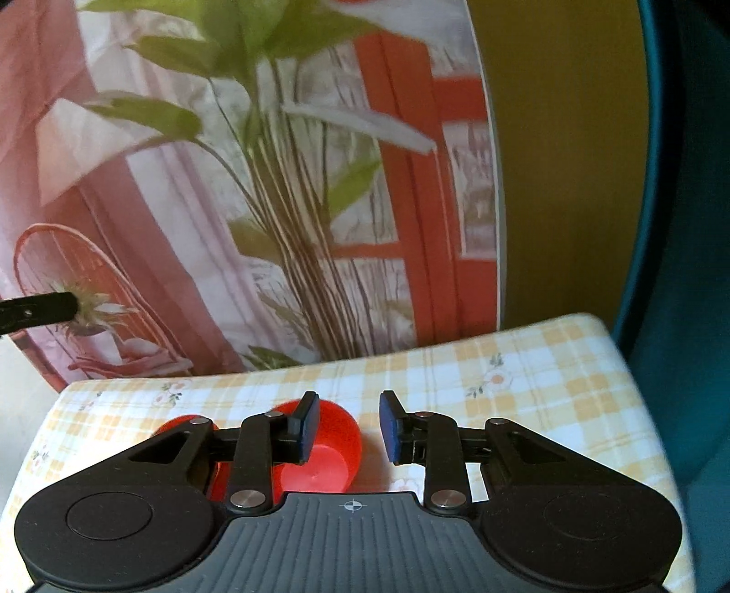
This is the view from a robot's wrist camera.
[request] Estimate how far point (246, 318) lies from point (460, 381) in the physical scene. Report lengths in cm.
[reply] 30.4
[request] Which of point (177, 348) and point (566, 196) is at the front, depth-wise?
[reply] point (566, 196)
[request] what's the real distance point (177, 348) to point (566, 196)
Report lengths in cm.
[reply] 63.4
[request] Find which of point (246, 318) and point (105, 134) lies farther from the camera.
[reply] point (246, 318)
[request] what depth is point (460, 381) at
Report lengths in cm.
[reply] 34.3
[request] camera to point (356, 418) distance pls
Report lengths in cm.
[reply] 34.4
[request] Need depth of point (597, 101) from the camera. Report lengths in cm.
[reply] 23.2
